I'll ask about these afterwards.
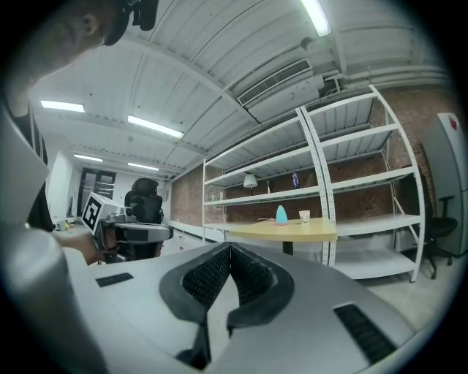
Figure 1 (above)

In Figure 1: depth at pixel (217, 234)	8.6 feet
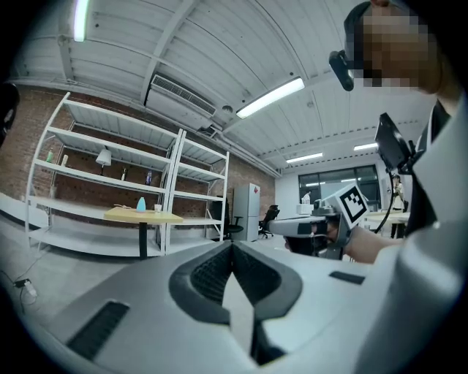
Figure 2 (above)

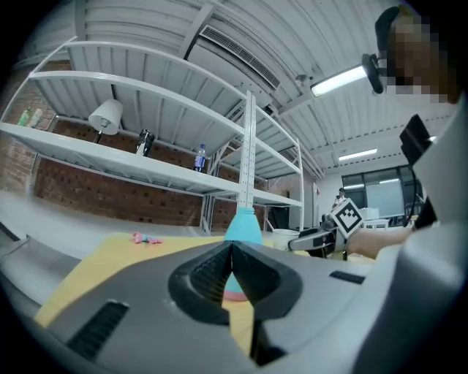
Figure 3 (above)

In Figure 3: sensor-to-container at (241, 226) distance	0.5 feet
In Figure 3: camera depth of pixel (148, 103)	1.7 feet
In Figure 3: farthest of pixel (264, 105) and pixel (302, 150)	Pixel (302, 150)
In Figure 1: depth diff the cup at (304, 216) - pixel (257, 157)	-4.8 feet
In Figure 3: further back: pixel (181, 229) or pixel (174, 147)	Pixel (174, 147)
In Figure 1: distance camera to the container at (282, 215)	2.4 feet
